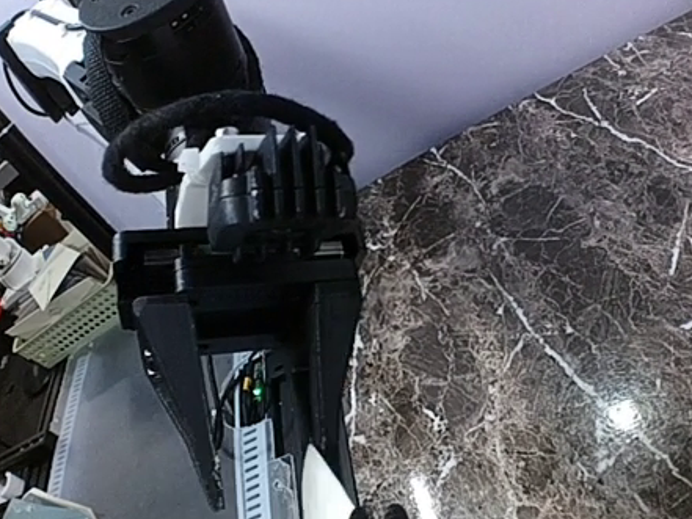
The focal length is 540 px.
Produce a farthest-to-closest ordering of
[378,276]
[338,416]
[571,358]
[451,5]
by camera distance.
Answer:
[451,5], [378,276], [571,358], [338,416]

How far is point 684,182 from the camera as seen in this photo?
0.446 m

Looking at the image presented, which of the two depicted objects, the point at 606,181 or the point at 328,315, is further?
the point at 606,181

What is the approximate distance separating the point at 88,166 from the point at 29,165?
3.56 inches

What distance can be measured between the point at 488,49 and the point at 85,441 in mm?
790

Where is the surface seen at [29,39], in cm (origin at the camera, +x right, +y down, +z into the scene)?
(-25.8, -17.5, 35.9)

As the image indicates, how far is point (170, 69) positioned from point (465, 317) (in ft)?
1.214

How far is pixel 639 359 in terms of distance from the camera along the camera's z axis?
36.7cm

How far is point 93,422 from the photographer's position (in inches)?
27.78

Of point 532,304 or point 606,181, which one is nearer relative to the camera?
point 532,304

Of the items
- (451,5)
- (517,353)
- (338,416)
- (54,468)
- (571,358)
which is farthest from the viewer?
(54,468)

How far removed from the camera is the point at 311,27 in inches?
24.87

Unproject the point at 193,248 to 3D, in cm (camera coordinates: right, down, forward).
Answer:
(-5.6, -0.4, 19.2)

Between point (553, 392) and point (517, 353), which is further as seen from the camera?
point (517, 353)

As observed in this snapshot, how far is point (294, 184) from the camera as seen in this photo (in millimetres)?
127

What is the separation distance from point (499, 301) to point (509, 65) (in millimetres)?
387

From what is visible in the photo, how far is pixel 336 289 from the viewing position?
201 millimetres

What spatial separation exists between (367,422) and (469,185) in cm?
30.4

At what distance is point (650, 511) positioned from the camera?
291 mm

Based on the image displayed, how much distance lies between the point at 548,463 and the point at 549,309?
142mm

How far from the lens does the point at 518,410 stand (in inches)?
15.76

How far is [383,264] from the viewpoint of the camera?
1.984ft

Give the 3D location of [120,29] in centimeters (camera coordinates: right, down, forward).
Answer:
(-8.4, -8.4, 17.4)
